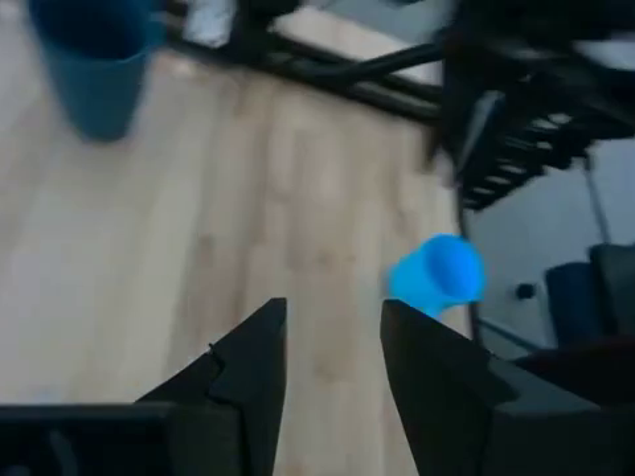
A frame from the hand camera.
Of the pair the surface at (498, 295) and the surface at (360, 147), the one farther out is the surface at (498, 295).
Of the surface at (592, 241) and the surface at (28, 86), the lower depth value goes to the surface at (28, 86).
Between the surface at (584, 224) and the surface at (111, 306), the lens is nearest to the surface at (111, 306).
